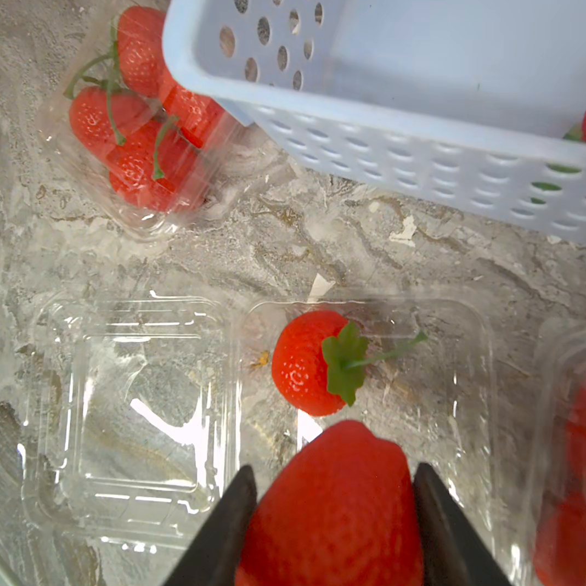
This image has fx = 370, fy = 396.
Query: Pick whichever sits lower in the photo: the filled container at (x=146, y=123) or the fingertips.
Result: The fingertips are lower in the photo.
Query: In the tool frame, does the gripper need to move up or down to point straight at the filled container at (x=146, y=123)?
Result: Go up.
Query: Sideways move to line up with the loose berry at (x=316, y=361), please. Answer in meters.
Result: Estimate: 0.010 m to the left.
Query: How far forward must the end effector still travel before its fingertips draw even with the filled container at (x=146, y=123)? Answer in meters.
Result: Estimated 0.123 m.
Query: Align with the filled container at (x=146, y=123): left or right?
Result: I'd say left.
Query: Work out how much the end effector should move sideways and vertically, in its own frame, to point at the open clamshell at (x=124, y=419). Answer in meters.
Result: Go 0.119 m to the left and 0.069 m down.
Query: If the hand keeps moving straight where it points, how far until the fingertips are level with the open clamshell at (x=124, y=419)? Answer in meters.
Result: About 0.086 m.
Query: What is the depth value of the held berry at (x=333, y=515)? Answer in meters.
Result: 0.074 m, roughly.
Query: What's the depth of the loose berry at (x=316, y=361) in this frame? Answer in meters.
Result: That's 0.145 m.
